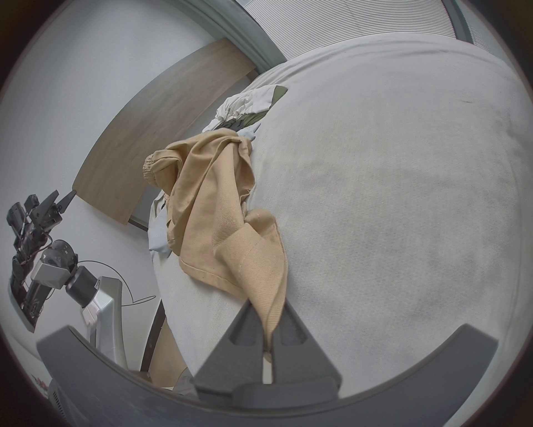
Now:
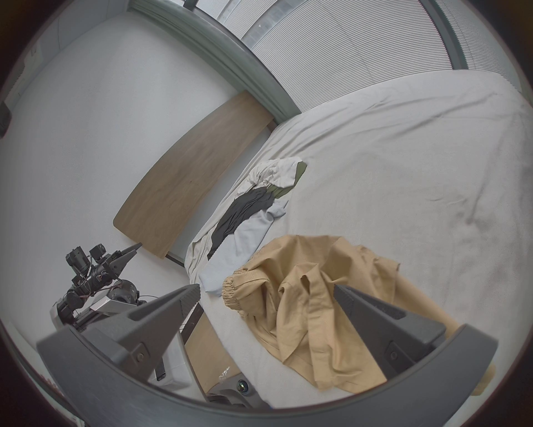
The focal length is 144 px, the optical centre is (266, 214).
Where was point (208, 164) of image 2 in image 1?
[175, 113]
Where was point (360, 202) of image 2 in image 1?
[364, 101]
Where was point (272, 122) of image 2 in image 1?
[254, 71]
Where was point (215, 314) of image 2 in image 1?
[161, 281]
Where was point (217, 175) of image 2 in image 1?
[185, 124]
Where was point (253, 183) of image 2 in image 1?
[221, 119]
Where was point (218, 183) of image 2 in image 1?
[187, 135]
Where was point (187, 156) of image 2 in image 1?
[151, 104]
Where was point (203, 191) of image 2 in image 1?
[169, 142]
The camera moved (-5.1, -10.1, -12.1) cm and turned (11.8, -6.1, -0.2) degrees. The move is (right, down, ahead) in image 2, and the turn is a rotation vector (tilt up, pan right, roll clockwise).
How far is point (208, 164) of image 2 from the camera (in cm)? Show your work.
In image 1: (175, 113)
Lens distortion: too large to triangulate
Depth ~ 92.6 cm
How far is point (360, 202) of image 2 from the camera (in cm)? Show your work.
In image 1: (364, 101)
Lens distortion: too large to triangulate
Depth ~ 28.0 cm
